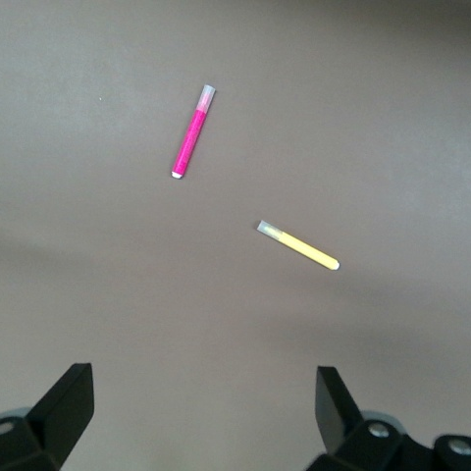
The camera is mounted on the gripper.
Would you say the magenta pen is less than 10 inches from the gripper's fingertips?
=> No
